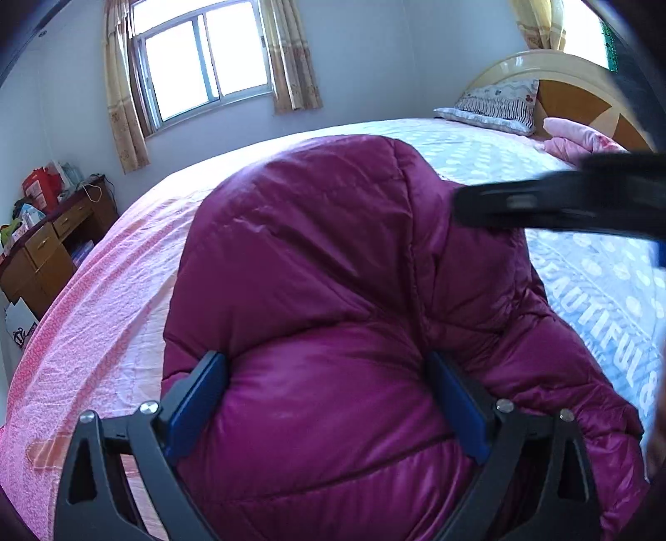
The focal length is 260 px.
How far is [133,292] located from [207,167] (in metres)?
0.735

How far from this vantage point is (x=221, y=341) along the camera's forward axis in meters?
0.114

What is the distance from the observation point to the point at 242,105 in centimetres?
140.6

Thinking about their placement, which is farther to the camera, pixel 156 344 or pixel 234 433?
pixel 156 344

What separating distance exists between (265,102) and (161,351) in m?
1.847

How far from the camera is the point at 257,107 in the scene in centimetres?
144.6

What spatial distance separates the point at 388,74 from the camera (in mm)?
1432

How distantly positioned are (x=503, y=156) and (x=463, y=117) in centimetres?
63.8

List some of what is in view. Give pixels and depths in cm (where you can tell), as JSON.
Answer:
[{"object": "curtained window", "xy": [200, 62]}, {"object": "headboard", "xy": [574, 83]}, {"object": "pillow", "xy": [495, 104], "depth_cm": 80.8}, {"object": "pink blanket", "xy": [579, 137]}, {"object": "wooden desk", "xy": [45, 249]}, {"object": "large magenta puffer jacket", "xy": [325, 266]}]

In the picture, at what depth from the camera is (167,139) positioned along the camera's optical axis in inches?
53.21

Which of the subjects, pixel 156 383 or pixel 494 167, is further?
pixel 494 167

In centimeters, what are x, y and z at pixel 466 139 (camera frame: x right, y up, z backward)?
(46.5, 47.6, -65.2)

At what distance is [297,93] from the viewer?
1.371m

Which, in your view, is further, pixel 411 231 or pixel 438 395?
pixel 411 231

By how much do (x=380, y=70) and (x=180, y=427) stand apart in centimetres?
217.8

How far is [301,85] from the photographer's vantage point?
4.463 feet

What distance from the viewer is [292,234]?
0.381 feet

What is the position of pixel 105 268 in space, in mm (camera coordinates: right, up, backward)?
(-400, 30, -342)
